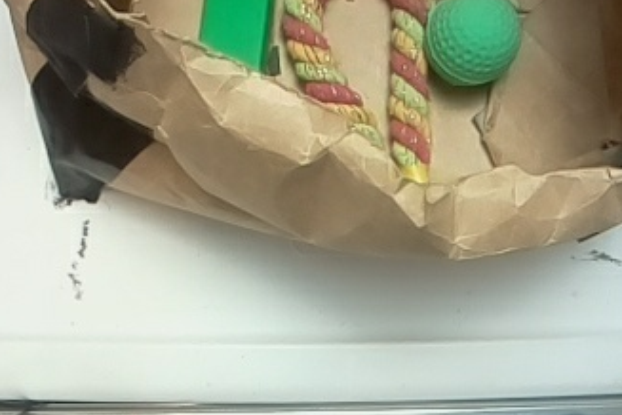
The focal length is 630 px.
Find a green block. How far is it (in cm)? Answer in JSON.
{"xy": [238, 8], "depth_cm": 27.4}
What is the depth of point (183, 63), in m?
0.18
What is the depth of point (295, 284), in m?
0.28
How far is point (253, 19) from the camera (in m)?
0.27
